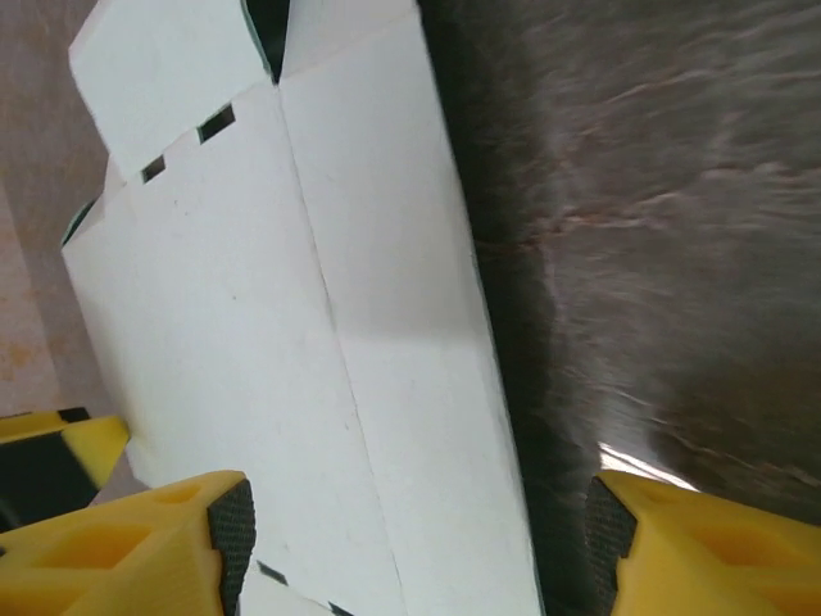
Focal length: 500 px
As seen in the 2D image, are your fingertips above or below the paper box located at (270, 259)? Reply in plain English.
In the 2D image, the fingertips are below the paper box located at (270, 259).
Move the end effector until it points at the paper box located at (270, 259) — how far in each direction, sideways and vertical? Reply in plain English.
That's 40 millimeters left and 24 millimeters up.
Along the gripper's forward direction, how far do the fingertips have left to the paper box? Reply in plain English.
About 58 millimeters along the axis.
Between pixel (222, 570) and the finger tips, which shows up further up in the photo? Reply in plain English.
In the photo, the finger tips appear further up.
